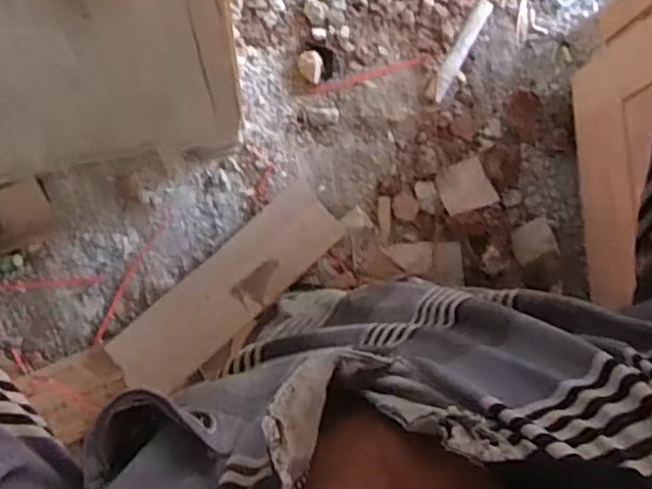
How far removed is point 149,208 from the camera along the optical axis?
4.535ft

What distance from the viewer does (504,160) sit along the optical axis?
1.512 metres

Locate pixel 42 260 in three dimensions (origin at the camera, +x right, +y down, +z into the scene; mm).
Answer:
(-591, 34, 1381)

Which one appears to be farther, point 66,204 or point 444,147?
point 444,147

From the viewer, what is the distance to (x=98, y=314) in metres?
1.388

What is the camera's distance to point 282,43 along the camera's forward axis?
4.784 feet

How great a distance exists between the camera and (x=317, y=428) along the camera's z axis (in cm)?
27.6

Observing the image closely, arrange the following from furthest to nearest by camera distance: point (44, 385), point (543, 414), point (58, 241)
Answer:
point (58, 241) → point (44, 385) → point (543, 414)

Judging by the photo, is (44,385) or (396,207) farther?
(396,207)

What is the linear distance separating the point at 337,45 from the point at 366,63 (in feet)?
0.256

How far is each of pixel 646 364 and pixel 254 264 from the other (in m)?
1.216

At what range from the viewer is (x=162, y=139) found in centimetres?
135.6

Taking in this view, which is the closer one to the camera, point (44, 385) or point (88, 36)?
point (88, 36)

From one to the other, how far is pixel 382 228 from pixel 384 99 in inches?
11.49

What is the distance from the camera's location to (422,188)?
1501mm

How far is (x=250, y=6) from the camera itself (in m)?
1.468

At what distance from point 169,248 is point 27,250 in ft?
0.959

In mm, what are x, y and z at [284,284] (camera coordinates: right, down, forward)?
(-91, 87, 1450)

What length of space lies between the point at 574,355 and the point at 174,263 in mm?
1205

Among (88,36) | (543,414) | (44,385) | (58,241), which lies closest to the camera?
(543,414)

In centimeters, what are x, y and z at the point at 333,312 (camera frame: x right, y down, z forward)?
(0.6, 5.5, 54.1)

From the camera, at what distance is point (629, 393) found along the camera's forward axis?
246 millimetres

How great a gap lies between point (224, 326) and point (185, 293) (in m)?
0.110
